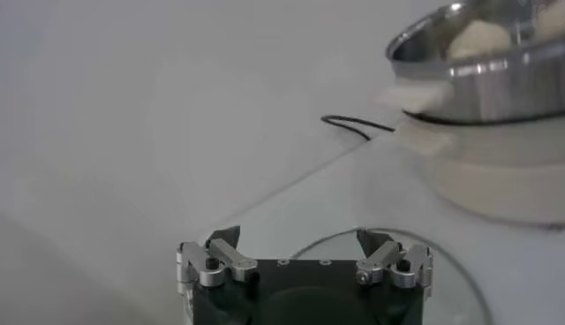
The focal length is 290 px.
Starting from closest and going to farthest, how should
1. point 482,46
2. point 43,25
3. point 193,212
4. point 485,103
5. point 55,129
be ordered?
point 485,103 < point 482,46 < point 43,25 < point 55,129 < point 193,212

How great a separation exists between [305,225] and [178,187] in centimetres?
27.4

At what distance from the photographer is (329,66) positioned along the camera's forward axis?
0.567 metres

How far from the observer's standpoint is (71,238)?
587 millimetres

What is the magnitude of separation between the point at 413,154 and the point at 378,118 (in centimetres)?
12.7

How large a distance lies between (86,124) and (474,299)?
2.074ft

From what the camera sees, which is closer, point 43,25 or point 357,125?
point 43,25

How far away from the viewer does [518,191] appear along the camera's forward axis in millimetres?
312

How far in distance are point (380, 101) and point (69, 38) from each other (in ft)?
1.633

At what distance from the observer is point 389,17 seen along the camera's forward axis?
551mm

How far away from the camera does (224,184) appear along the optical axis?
612 mm

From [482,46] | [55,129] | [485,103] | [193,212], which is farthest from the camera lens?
[193,212]

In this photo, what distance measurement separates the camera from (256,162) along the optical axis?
61.0 cm

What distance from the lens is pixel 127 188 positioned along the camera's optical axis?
576mm

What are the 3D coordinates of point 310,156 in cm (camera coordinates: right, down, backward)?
(5.7, -1.5, -62.8)

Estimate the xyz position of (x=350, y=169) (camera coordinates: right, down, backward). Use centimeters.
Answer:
(13.3, 1.1, -58.5)

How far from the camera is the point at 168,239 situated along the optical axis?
0.630 meters

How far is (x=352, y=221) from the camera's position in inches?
18.28

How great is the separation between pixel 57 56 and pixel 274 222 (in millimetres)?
463

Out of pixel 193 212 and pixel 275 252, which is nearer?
pixel 275 252

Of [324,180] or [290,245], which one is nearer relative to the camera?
[290,245]

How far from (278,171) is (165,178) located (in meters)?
0.231

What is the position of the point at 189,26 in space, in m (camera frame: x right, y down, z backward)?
(-0.162, -0.236, -0.495)
